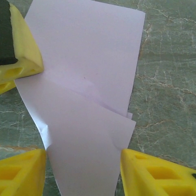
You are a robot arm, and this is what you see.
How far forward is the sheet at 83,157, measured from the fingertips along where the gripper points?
1.4cm
